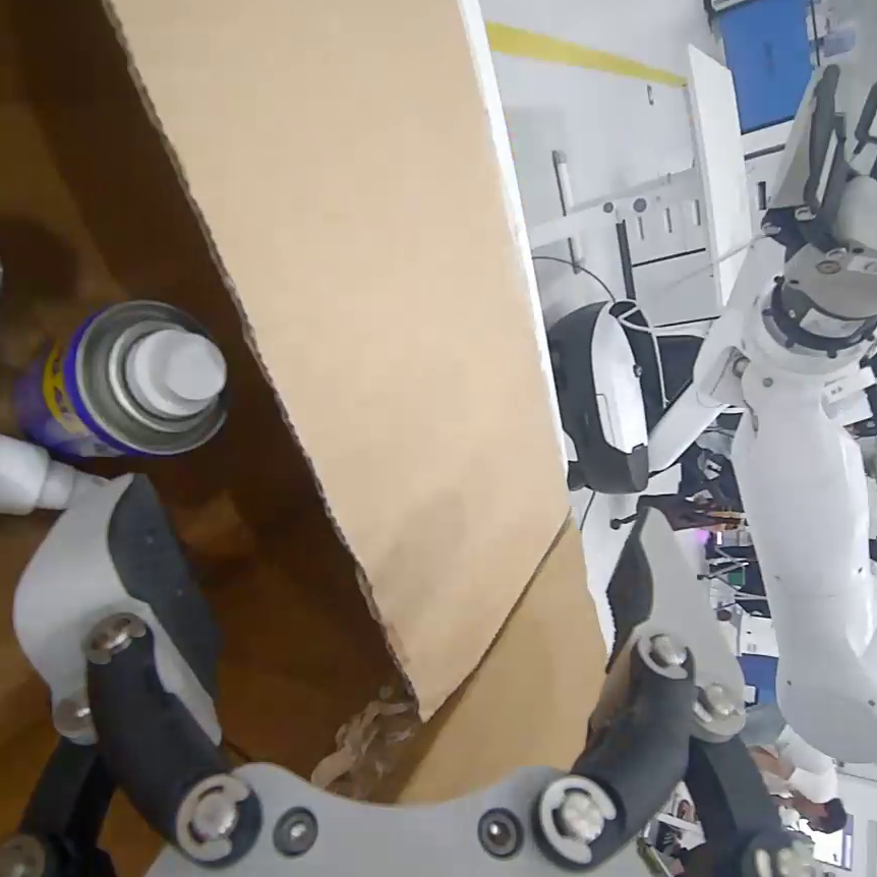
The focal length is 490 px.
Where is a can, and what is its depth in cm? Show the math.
Pixel: (82, 405)
Opposite edges: (116, 304), (121, 454)
Size in the image = sqrt((121 - 116)**2 + (454 - 304)**2) = 150 px
Actual size ~ 3.9 cm
Distance from the camera = focal length * actual size / size in the image = 490 * 3.9 / 150 = 12.7 cm
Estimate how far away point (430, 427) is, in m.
0.136
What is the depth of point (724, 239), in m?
1.146
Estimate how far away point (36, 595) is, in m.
0.085
